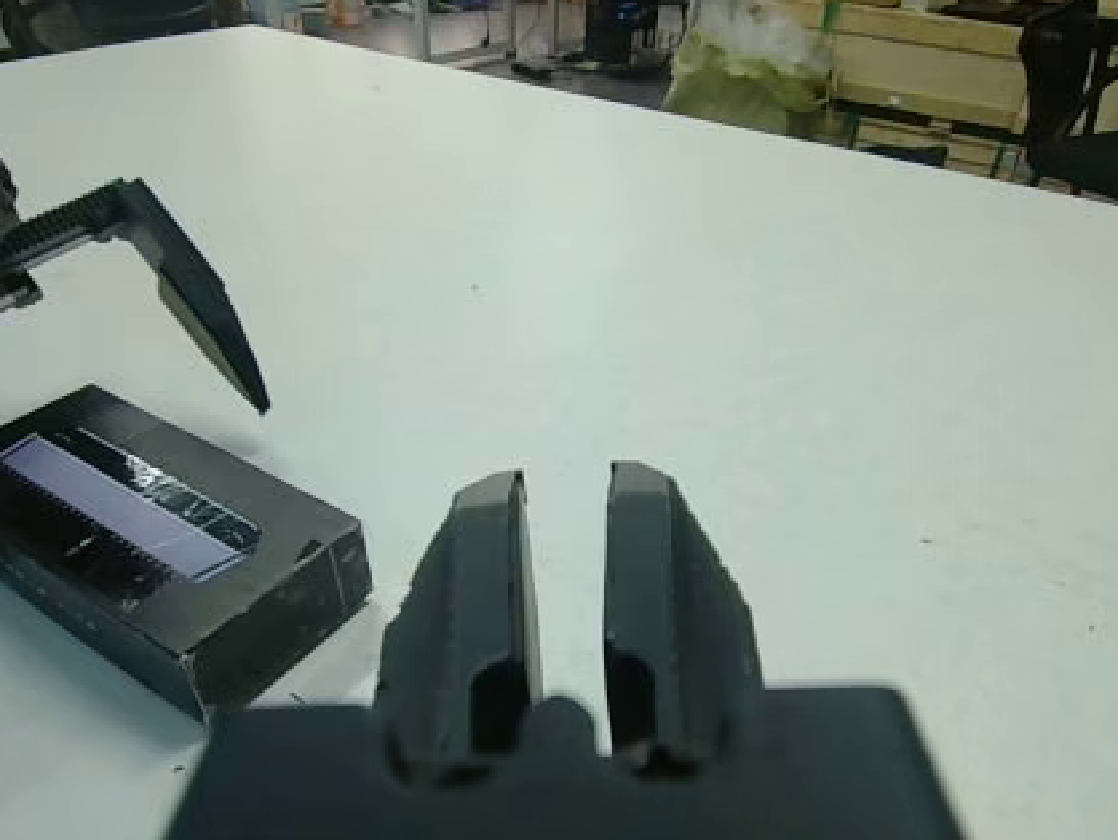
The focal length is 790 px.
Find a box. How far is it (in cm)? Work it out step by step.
Position in the image: (180, 557)
Edges: (70, 632), (204, 442)
Size in the image = √((204 - 70)² + (632 - 442)²) = 232 px
Physical size ≈ 6.2 cm
Depth = focal length × physical size / size in the image = 790 × 6.2 / 232 = 21.1 cm
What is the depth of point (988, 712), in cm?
19.6
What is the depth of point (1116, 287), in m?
0.426
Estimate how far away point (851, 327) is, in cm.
36.5
